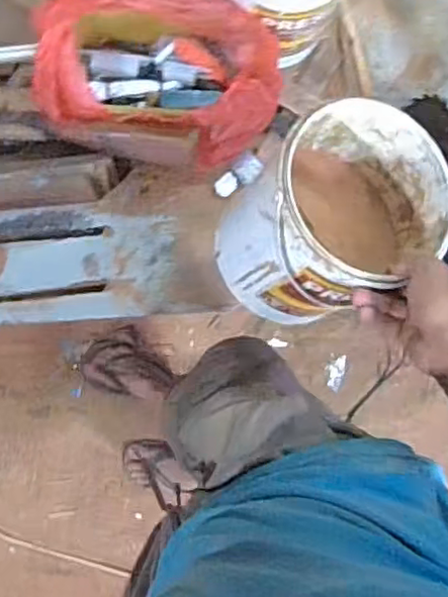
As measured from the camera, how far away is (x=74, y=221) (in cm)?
94.2

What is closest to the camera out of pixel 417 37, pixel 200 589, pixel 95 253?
pixel 200 589

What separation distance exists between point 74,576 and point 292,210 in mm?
1203

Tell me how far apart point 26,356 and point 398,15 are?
0.986 m

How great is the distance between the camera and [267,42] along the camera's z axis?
868 mm

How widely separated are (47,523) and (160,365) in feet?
1.503

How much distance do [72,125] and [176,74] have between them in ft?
0.530

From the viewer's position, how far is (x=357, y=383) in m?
1.588

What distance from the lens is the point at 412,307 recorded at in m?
0.551

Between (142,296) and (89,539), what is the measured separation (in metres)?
0.778

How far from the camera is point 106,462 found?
1458mm

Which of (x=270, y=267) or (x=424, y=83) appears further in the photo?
(x=424, y=83)

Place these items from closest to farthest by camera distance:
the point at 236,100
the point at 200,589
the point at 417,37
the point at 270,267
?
the point at 200,589 → the point at 270,267 → the point at 236,100 → the point at 417,37

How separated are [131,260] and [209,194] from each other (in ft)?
0.487

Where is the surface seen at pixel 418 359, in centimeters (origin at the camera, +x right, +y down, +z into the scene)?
(16.3, 5.2, 55.1)

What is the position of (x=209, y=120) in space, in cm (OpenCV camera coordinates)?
(-1.9, -22.6, 83.6)

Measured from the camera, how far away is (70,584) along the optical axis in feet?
4.718

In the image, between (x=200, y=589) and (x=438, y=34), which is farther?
(x=438, y=34)

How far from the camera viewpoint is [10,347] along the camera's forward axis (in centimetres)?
140.8

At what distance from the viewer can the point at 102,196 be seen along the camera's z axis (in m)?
0.950

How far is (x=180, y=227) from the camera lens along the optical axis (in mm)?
941

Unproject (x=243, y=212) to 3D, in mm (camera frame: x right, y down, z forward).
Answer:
(19, -87, 667)

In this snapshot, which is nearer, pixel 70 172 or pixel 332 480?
pixel 332 480
